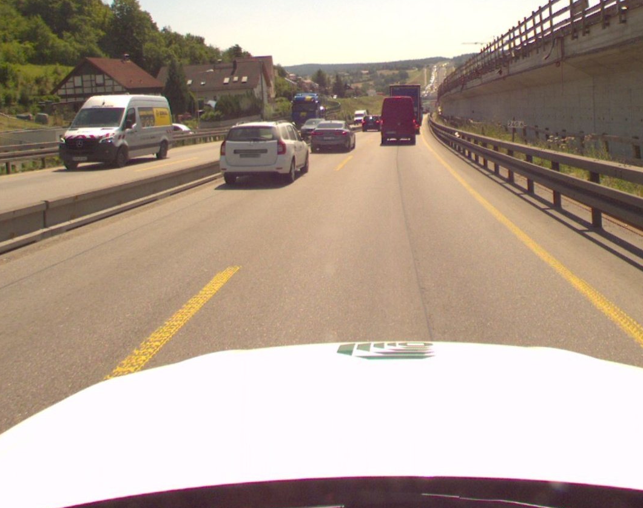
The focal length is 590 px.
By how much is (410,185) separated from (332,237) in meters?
5.90

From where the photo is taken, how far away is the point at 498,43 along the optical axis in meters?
29.9

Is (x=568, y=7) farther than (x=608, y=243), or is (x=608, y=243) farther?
(x=568, y=7)

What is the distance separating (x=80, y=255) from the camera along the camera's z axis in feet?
24.1

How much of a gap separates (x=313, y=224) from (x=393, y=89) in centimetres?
4098

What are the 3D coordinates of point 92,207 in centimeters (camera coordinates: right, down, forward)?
(-362, -79, 989)

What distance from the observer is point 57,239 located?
28.0 feet

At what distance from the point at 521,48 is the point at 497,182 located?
13518mm

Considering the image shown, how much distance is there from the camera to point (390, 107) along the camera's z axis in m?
31.0

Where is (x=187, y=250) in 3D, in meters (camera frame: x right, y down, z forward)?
(-1.57, -0.08, 7.41)

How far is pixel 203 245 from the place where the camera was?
7687mm

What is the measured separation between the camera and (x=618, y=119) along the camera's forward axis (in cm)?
1742

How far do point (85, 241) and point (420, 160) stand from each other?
14.7 metres

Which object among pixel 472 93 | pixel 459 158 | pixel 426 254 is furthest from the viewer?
pixel 472 93

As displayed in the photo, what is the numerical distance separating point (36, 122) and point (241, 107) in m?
23.7

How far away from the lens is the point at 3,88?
7093 centimetres

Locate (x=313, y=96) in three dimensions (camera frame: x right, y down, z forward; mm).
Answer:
(-757, -15897, 59162)

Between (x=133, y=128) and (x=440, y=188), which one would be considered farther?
(x=133, y=128)

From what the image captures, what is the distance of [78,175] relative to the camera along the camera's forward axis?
18791mm

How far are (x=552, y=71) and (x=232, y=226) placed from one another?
698 inches

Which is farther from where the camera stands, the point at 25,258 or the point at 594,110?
the point at 594,110

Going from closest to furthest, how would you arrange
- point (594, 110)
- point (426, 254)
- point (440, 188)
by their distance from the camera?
point (426, 254) → point (440, 188) → point (594, 110)

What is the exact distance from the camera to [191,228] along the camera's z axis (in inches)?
347
